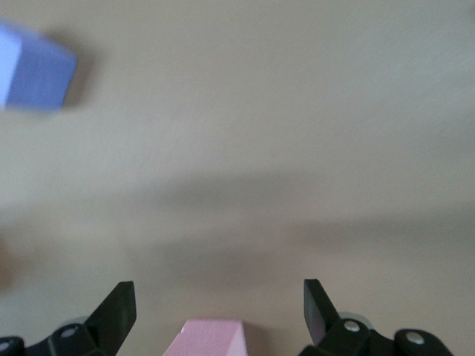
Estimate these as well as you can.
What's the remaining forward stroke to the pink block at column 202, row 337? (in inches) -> About 3.8 inches.
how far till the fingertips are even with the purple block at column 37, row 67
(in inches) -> About 4.2 inches.
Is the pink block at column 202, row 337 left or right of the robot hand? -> Left.
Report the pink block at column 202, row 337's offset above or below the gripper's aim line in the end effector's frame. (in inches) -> 4.1 inches down.
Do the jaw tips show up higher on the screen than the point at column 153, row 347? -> Yes.
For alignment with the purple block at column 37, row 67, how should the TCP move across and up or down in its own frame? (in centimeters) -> 16.7 centimeters to the left; 14.8 centimeters up.
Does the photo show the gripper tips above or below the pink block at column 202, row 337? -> Above.
